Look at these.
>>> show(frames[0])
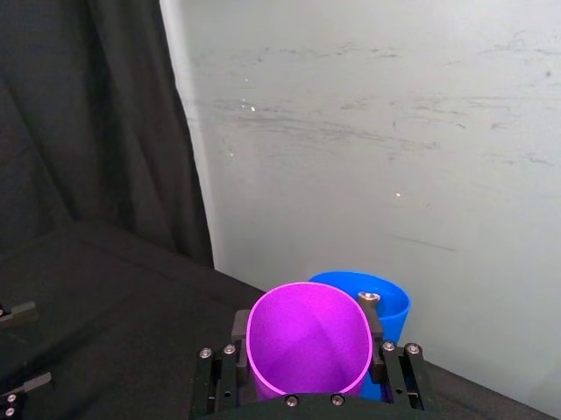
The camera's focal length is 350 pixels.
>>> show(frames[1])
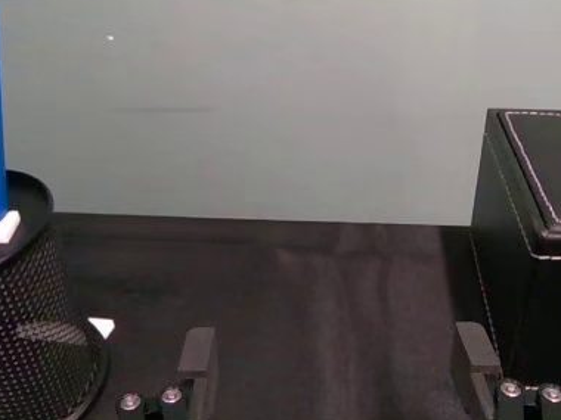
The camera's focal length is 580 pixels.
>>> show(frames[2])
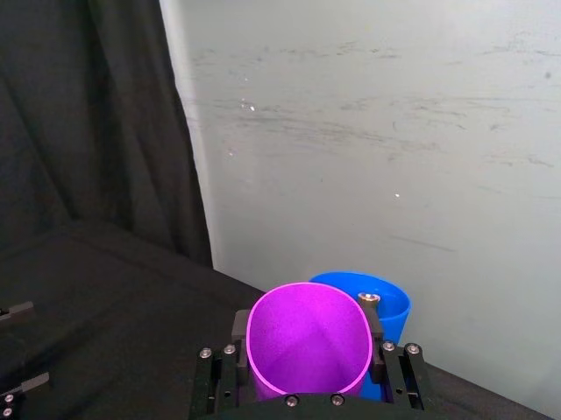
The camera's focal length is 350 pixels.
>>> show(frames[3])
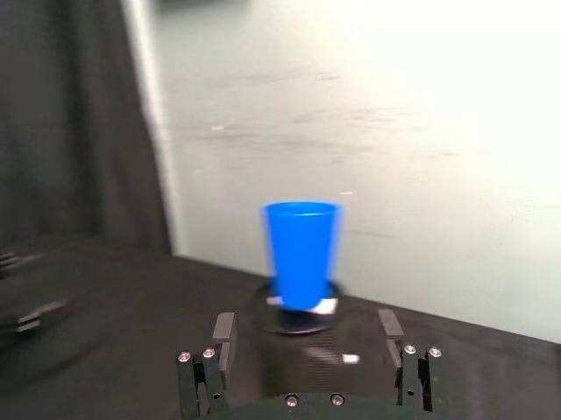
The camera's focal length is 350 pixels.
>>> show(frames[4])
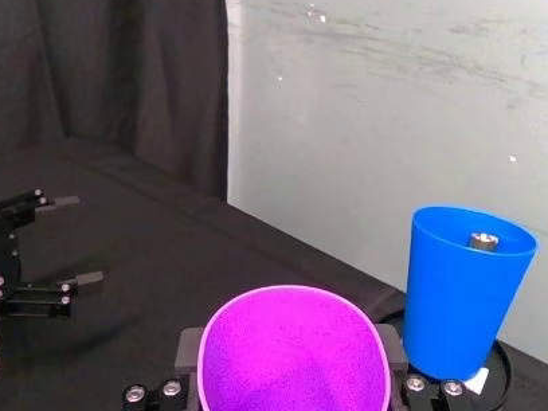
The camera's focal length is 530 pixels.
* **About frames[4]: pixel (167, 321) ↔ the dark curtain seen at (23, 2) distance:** 52.4 centimetres
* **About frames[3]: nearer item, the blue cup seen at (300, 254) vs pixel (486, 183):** the blue cup seen at (300, 254)
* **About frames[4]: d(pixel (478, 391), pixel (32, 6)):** 73.3 centimetres
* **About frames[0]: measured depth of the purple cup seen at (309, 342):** 16.7 centimetres
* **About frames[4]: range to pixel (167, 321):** 47.8 centimetres
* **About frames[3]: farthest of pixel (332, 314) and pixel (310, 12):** pixel (310, 12)
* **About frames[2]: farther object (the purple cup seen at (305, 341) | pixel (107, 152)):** pixel (107, 152)
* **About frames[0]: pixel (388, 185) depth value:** 62.1 centimetres
